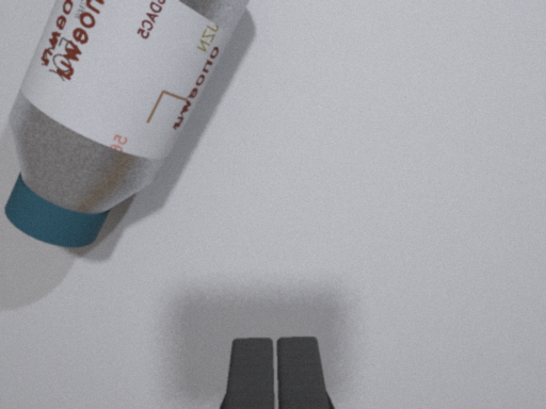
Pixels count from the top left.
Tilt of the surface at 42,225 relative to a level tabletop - 9°
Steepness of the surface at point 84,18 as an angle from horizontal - 16°
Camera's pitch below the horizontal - 75°
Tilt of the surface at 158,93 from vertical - 46°
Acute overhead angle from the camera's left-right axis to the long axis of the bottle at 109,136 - 60°
